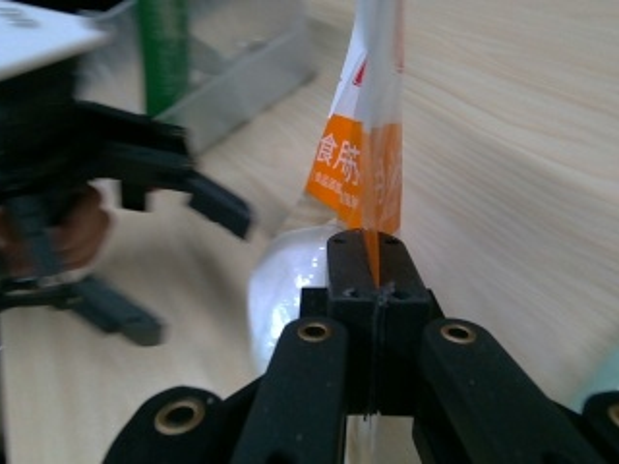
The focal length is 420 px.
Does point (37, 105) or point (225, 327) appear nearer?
point (37, 105)

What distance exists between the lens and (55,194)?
202 millimetres

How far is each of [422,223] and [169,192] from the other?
0.697 ft

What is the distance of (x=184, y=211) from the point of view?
1.079 feet

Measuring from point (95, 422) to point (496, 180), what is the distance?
27.1 centimetres

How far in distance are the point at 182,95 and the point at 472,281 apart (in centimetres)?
26.6

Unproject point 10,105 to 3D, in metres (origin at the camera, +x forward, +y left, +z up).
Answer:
(0.169, 0.119, 0.051)

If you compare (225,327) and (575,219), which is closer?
(575,219)

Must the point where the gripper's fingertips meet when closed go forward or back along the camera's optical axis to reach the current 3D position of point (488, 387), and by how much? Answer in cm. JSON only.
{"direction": "back", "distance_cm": 5.6}

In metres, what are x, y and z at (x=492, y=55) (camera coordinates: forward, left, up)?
(0.322, -0.142, 0.138)

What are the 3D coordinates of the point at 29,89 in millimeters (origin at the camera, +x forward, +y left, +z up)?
(173, 114, 58)

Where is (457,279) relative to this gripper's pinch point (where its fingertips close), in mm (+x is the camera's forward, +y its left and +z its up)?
(106, -66, -18)

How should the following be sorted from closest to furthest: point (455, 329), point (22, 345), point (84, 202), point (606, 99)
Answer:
point (455, 329) → point (84, 202) → point (606, 99) → point (22, 345)

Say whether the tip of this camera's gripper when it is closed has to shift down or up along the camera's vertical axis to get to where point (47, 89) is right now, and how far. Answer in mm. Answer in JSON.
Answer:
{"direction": "up", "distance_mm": 67}

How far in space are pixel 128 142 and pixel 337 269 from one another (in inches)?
7.04

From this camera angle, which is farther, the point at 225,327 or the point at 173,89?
the point at 173,89

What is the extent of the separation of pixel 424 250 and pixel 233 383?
0.13m

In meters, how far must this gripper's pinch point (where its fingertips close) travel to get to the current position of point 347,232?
0.007

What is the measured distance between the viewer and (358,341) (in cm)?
7.6

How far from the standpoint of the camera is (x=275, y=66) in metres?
0.35

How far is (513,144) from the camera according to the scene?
26.1 centimetres

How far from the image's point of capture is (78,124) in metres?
0.21

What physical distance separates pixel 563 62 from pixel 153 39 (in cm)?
28.4

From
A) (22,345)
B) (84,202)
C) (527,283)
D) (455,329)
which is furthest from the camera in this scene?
(22,345)

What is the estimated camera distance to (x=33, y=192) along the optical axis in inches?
7.53

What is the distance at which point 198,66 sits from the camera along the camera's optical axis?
385mm

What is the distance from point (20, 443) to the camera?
9.75 inches
